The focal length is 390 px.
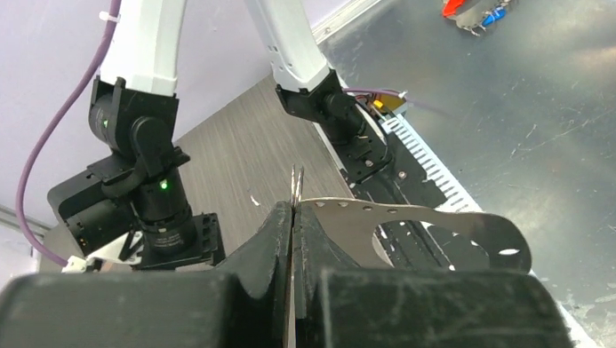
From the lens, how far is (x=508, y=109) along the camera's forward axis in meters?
0.528

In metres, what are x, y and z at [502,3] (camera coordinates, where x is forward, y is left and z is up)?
(0.618, -0.314, 0.275)

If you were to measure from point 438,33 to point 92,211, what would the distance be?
594 millimetres

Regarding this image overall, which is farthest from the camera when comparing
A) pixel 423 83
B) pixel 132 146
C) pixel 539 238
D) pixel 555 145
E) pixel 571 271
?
pixel 423 83

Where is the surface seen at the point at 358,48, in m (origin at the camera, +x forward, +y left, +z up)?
(0.735, -0.097, 0.242)

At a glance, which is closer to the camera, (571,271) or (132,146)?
(132,146)

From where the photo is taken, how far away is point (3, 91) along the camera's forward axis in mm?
693

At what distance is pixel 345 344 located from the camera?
32 mm

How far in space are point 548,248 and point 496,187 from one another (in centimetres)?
9.1

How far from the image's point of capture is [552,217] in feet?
1.435

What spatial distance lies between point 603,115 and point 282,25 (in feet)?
1.317

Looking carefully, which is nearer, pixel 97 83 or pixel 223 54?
pixel 97 83

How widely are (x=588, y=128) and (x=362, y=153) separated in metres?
0.285

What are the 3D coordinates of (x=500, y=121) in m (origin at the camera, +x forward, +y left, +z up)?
(0.525, -0.262, 0.072)

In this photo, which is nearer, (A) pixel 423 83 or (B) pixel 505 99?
(B) pixel 505 99

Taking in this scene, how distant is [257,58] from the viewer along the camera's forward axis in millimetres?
825

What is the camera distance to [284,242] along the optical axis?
104 mm

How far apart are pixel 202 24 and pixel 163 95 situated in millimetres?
451

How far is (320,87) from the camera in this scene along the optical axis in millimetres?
510

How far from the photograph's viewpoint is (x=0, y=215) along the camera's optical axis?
0.856m

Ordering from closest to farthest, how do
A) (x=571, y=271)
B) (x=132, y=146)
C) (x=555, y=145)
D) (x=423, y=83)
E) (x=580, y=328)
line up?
(x=132, y=146) < (x=580, y=328) < (x=571, y=271) < (x=555, y=145) < (x=423, y=83)

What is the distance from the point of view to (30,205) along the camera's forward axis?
0.883 metres

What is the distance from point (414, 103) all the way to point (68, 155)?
73.7cm
